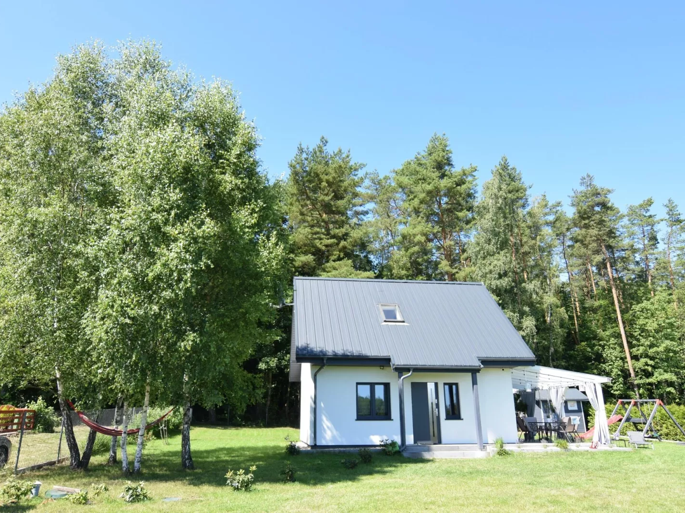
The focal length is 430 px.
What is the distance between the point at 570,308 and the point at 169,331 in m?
39.5

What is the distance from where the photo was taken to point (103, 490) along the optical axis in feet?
26.3

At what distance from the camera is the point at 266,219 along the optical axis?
14.4 metres

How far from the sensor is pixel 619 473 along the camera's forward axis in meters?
10.3

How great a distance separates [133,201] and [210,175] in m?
2.18

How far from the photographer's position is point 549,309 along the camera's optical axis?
29108mm

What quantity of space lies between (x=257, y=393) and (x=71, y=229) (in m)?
6.87

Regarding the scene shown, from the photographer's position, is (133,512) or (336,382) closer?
(133,512)

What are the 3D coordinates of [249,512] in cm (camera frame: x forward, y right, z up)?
(693, -151, -415)

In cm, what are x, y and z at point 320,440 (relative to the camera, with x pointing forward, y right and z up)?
(1386, -70, -595)

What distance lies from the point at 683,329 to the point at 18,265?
1566 inches

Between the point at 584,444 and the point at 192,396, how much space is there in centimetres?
1297

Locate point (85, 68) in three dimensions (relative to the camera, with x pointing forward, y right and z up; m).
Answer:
(13.63, -8.24, 6.03)

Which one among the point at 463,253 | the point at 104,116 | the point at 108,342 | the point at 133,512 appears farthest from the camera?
the point at 463,253

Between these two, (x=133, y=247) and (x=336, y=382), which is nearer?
(x=133, y=247)

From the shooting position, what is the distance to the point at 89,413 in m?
12.6

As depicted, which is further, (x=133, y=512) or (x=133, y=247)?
(x=133, y=247)

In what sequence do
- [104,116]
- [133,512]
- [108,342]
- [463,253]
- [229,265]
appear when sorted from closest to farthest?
[133,512], [108,342], [229,265], [104,116], [463,253]

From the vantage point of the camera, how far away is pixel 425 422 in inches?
586

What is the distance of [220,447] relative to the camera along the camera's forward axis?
1701cm

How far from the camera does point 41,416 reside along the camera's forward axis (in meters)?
18.4

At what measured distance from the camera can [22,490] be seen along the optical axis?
7.36m

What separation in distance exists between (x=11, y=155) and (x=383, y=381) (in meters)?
13.3
